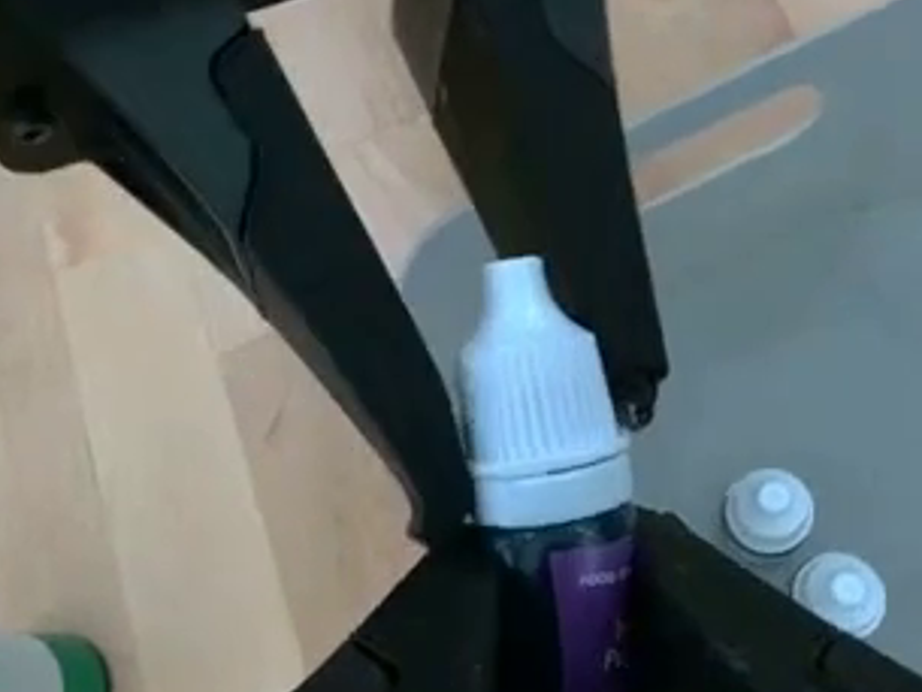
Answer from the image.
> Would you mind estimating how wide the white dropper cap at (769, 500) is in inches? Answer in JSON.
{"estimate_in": 0.7}
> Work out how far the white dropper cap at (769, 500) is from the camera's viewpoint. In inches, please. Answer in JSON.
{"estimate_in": 8.7}
